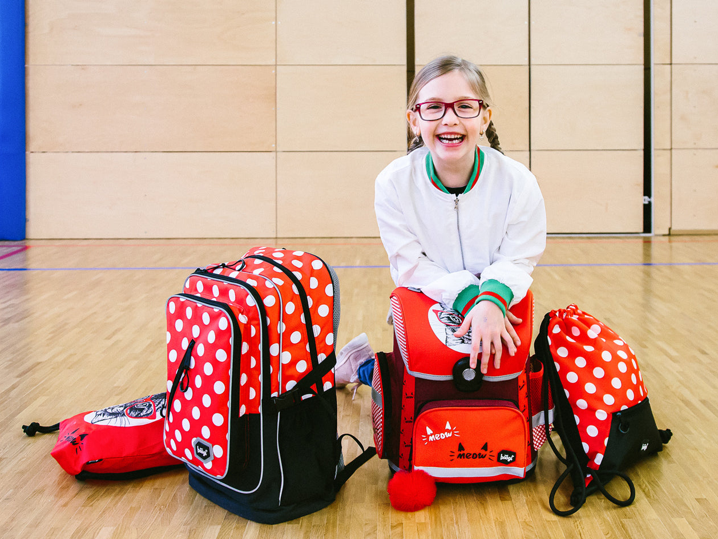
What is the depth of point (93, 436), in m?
1.574
